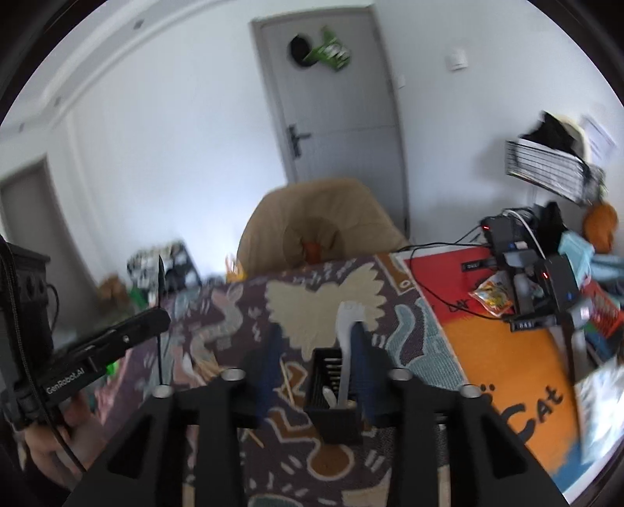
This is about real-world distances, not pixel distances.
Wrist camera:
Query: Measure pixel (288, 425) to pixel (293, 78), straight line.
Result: 1.77 metres
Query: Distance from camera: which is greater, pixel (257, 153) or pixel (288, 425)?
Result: pixel (257, 153)
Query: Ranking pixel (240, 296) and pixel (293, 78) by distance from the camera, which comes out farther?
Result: pixel (293, 78)
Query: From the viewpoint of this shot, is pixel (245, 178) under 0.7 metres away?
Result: no
